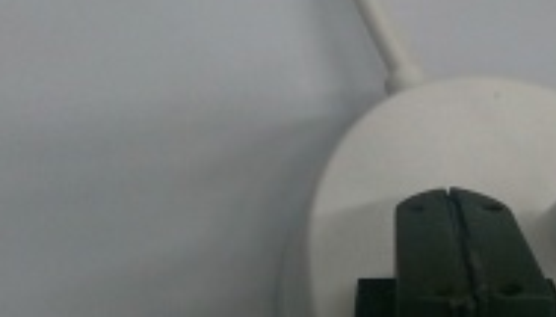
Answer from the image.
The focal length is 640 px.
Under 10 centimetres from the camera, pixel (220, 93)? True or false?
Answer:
false
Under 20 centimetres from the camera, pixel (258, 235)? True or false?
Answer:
true
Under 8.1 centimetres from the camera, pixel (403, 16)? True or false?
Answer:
false
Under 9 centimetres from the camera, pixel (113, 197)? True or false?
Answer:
false
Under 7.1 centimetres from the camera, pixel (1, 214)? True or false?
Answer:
false
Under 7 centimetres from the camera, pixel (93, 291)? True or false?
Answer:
false
